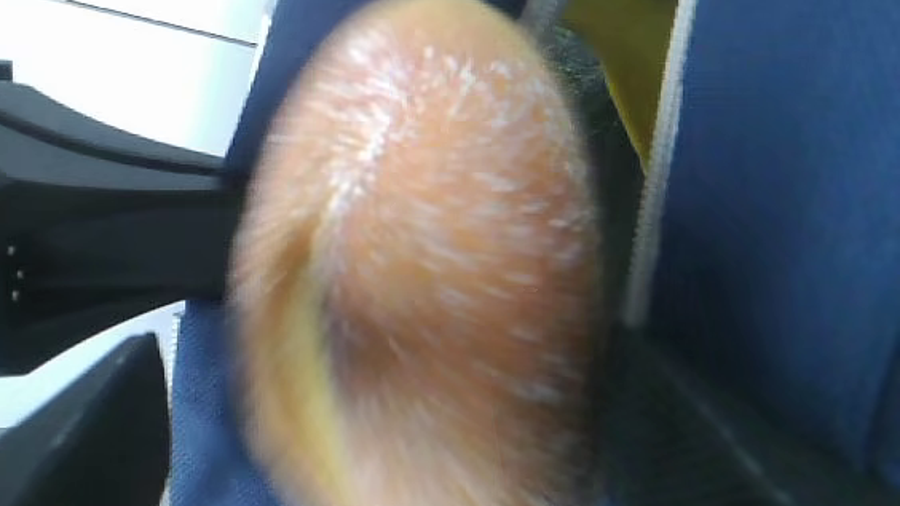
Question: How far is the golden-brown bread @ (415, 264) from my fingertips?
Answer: 2.1cm

